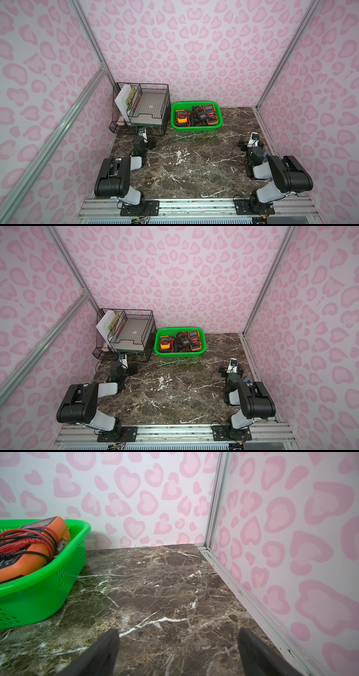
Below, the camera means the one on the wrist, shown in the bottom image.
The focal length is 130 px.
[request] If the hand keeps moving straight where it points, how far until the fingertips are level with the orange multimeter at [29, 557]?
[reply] 10.0 centimetres
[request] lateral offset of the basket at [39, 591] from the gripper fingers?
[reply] Left: 20.3 centimetres
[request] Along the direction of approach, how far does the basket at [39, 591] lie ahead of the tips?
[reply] 8.2 centimetres
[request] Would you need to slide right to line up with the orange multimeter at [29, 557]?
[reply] Nope
